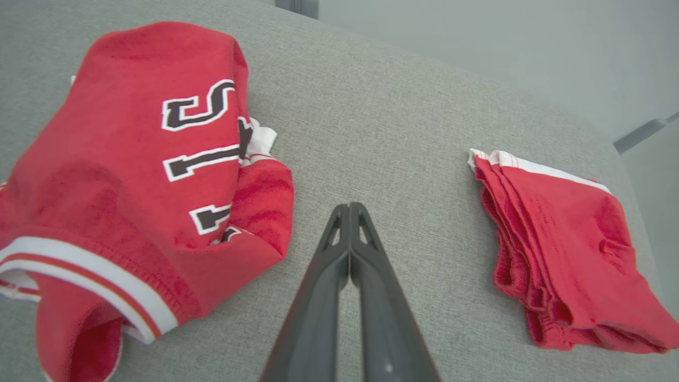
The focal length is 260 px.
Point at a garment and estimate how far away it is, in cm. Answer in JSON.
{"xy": [147, 192], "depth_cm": 12.4}
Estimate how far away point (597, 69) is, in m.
0.56
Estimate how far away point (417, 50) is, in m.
0.64
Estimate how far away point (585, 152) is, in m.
0.32
